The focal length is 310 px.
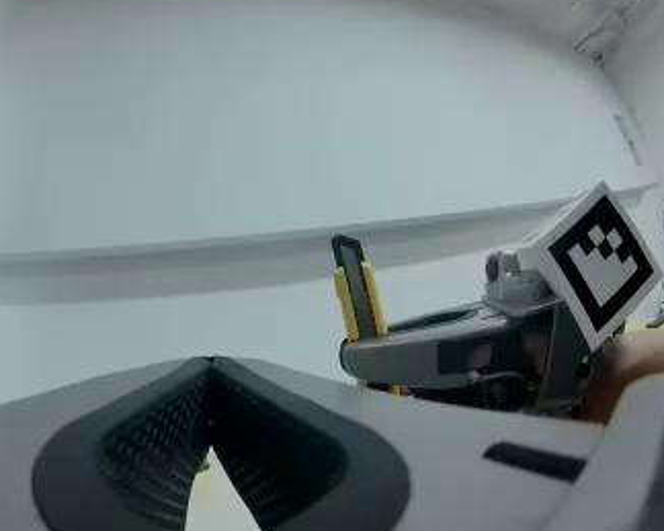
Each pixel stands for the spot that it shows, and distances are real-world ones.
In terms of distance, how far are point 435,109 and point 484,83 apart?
541 millimetres

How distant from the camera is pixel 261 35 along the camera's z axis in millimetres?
1059

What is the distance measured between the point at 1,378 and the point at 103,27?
1.43m

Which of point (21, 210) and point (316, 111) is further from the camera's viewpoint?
point (316, 111)

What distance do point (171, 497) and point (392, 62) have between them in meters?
1.61

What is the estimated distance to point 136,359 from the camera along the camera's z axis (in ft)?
2.70

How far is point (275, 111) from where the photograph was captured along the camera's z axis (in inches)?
39.27

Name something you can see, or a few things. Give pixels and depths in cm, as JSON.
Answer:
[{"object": "knife", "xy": [353, 292], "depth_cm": 21.6}]

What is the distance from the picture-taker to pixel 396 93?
49.50 inches

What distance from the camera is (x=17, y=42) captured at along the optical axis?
1.973ft

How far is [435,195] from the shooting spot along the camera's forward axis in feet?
3.92

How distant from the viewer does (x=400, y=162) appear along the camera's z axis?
3.813 ft

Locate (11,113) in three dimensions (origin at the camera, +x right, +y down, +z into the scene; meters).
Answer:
(-1.062, -0.508, 0.586)

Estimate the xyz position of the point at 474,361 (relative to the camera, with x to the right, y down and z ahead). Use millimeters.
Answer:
(80, 53, 180)

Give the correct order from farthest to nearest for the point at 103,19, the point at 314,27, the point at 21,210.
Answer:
the point at 314,27 → the point at 103,19 → the point at 21,210

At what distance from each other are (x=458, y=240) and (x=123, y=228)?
4.315 feet

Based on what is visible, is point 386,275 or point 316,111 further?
point 386,275

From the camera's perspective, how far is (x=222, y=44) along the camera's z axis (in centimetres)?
97.6
